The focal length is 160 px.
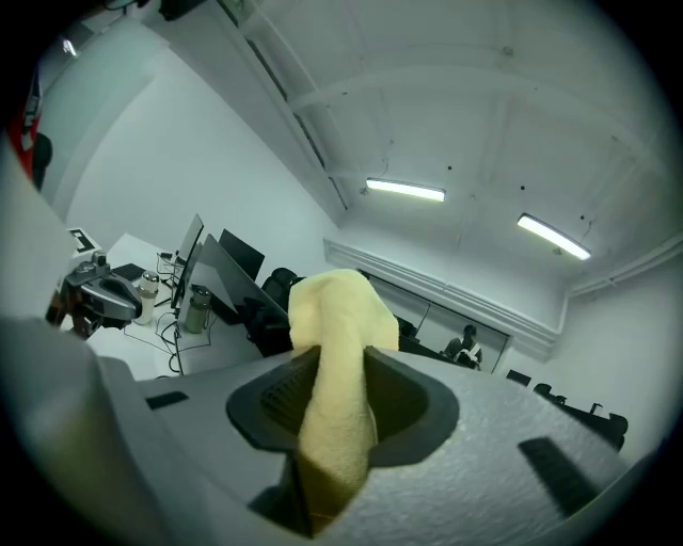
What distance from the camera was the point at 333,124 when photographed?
224.7cm

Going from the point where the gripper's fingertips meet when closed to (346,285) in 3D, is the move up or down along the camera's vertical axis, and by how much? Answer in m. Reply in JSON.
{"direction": "up", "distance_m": 0.040}

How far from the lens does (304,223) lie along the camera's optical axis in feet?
10.659

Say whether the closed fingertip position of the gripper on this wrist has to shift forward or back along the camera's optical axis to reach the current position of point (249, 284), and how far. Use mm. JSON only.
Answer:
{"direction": "forward", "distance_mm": 112}

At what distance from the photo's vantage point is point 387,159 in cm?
245.1

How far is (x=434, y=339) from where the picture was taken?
2859 millimetres

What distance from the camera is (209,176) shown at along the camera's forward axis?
1.538 metres

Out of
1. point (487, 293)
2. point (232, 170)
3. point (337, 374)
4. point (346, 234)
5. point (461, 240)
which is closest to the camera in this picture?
point (337, 374)

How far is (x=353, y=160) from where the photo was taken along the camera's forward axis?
2.813m

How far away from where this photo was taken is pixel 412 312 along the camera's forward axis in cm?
325.3

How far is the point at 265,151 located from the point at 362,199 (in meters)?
2.518

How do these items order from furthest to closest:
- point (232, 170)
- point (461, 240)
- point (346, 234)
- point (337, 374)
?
point (346, 234) > point (461, 240) > point (232, 170) > point (337, 374)

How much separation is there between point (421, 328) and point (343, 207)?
11.749ft

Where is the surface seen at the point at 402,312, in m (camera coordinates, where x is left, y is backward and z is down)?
(-1.333, -3.340, 1.002)

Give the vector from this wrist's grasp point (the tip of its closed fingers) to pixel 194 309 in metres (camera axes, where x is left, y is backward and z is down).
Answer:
(0.625, -0.431, 0.129)

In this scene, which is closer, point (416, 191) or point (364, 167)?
point (416, 191)

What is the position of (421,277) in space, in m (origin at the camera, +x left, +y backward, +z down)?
(-1.495, -2.870, 0.197)

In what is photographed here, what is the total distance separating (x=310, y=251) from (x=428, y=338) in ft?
10.430

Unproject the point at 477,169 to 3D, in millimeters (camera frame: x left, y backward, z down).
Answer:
(-1888, -1639, -1373)

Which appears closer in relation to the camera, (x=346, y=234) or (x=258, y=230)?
(x=258, y=230)

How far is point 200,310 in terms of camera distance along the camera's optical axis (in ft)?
1.806

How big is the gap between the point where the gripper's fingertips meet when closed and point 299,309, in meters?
0.035

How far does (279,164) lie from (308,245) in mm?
1752

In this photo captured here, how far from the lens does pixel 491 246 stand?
2509 millimetres

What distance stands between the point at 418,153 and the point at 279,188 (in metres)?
2.325

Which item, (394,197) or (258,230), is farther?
(394,197)

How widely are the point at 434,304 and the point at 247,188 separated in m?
4.038
